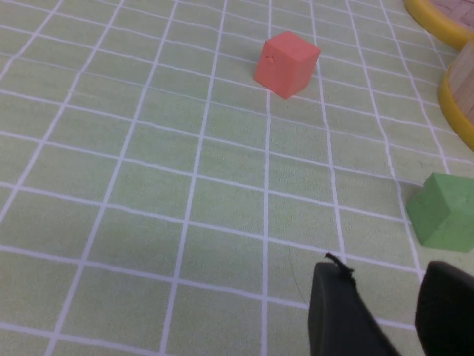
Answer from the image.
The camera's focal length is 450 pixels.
The true width of the red block at (287, 64) is 4.9 cm.
The estimated depth of the green checked cloth from the camera is 26.4 cm.
In the depth comparison of the green block at (453, 213) and the red block at (287, 64), the closer one is the green block.
